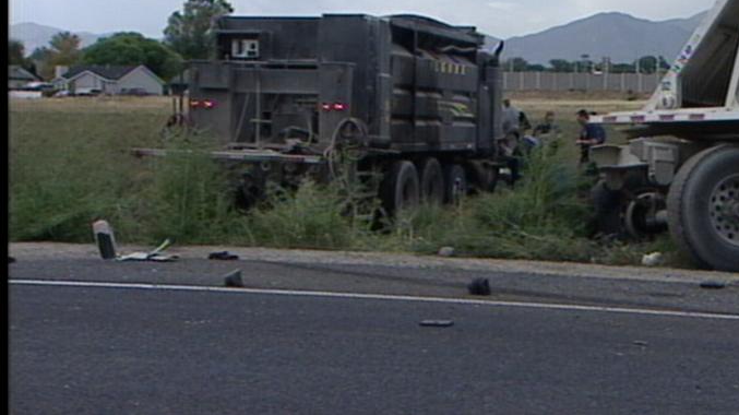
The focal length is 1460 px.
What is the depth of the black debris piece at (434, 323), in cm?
911.7
